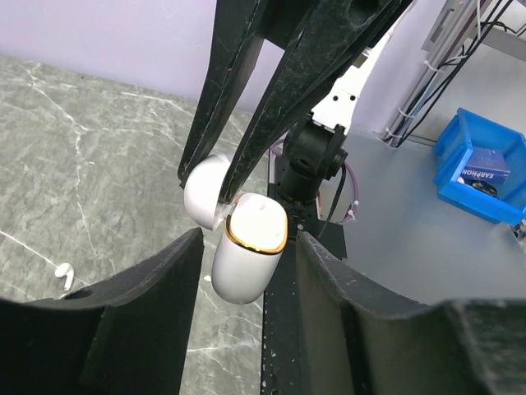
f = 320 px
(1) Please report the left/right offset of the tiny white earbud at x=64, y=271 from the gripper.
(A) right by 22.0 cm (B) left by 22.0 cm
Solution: (B) left by 22.0 cm
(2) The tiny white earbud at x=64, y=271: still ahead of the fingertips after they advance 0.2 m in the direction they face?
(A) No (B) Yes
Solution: (A) No
